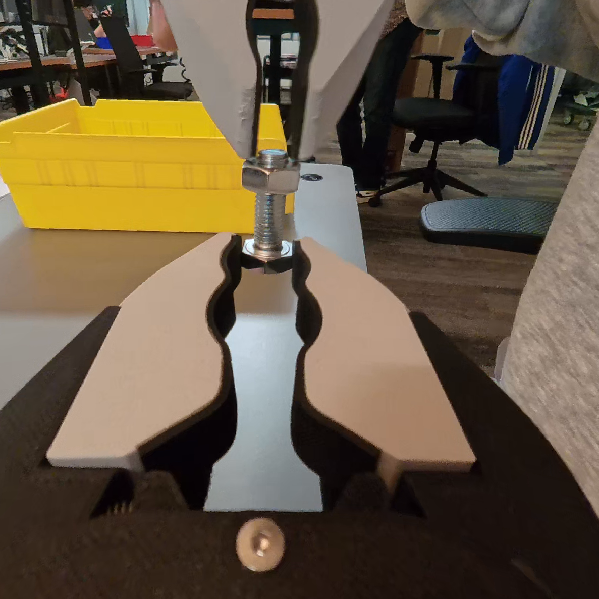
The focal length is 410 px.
am i right that the point at <303, 315> is further from camera than the yellow plastic bin at <119, 171>
(yes/no) no
Guess how far the point at <549, 189> is from the lens. I need it in m. A rough figure will do. 2.90 m
closer one? the point at <479, 418> / the point at <356, 49> the point at <479, 418>
What's the depth of the point at <471, 557> in this frame in m? A rough figure will do. 0.05 m
